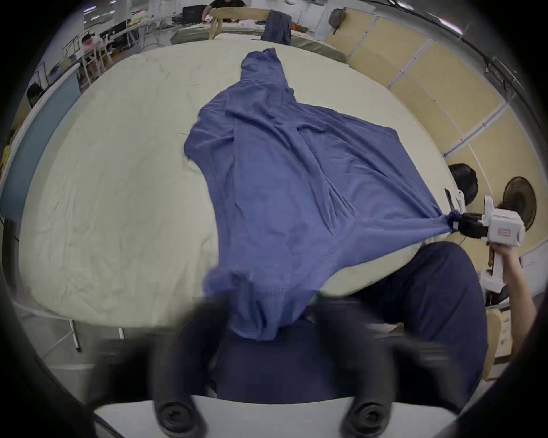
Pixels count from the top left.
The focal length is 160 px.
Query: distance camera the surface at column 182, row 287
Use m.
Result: Roughly 0.146 m from the viewpoint.
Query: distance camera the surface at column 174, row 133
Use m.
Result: Roughly 0.203 m from the viewpoint.
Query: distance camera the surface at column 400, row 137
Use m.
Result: Roughly 0.417 m from the viewpoint.
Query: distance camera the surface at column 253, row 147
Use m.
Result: Roughly 0.221 m from the viewpoint.
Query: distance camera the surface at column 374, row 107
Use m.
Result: Roughly 0.443 m from the viewpoint.
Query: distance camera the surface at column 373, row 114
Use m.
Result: Roughly 0.408 m from the viewpoint.
